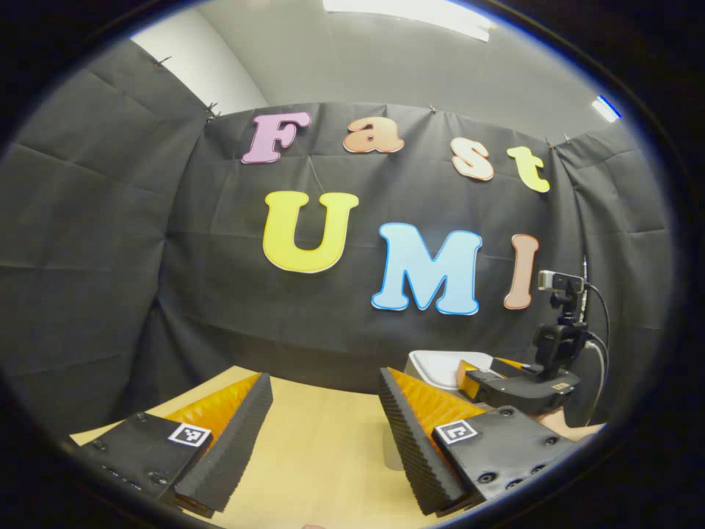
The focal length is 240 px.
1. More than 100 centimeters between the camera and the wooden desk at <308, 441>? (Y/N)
N.
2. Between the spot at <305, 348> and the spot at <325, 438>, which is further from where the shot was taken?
The spot at <305, 348>.
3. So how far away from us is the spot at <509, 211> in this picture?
82 centimeters.
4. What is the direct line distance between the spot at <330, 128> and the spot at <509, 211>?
89 centimeters.
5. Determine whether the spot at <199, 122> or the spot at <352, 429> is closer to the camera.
The spot at <352, 429>.
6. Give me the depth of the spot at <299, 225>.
84 centimeters.
